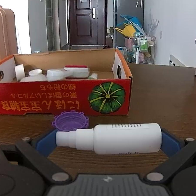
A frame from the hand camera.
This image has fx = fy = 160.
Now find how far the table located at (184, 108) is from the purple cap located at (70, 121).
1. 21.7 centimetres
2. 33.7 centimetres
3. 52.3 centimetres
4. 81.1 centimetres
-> 1.
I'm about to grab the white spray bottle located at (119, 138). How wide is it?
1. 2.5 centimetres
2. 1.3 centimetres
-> 1.
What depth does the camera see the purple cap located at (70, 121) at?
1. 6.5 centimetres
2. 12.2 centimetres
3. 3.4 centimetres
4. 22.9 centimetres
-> 4.
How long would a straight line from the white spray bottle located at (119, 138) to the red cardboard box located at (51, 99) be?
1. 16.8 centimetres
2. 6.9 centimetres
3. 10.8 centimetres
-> 1.
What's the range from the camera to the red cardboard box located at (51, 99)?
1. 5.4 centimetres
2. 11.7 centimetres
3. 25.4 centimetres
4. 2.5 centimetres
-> 3.
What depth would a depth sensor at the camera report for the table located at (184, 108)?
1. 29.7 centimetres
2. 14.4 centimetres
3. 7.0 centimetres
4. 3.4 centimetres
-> 1.
